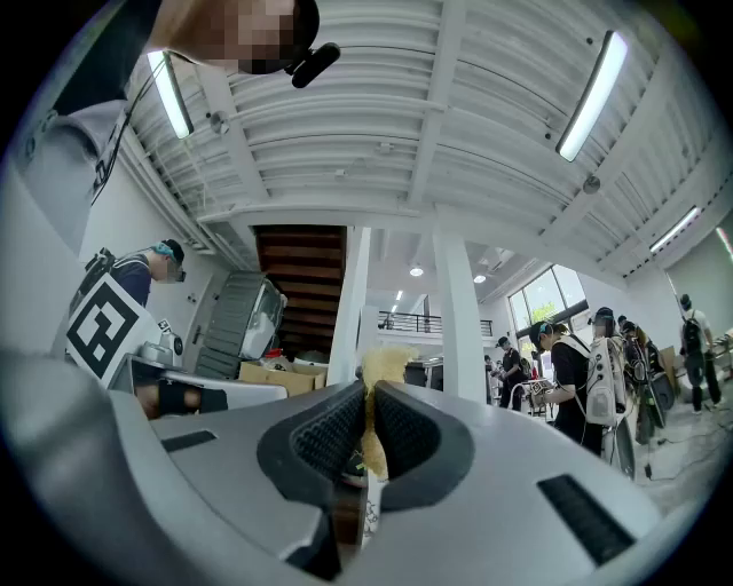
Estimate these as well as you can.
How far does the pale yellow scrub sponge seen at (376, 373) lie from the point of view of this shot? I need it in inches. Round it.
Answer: About 4 inches.
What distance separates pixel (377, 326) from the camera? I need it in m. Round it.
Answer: Looks like 2.77 metres.
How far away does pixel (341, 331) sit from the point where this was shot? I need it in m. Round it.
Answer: It's roughly 1.42 metres from the lens.
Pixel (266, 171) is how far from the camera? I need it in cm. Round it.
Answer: Somewhere near 159 centimetres.
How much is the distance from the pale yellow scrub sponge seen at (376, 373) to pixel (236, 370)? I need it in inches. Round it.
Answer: That's roughly 70 inches.
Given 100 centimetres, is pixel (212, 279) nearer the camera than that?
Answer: no
